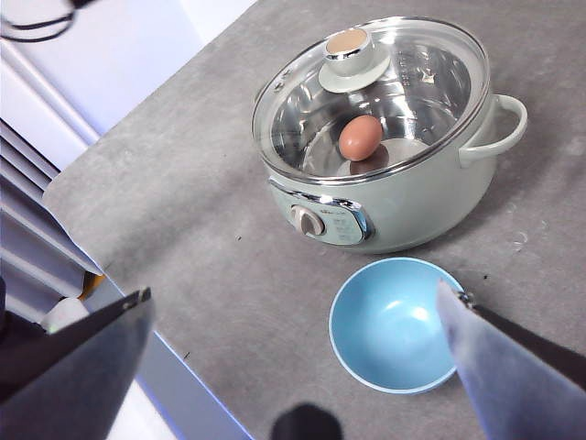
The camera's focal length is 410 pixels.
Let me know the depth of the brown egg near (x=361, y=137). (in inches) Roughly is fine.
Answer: Around 18 in.
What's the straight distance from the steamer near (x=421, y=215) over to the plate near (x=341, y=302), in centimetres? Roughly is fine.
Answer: Around 11 cm.
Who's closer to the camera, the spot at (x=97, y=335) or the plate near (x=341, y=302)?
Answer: The spot at (x=97, y=335).
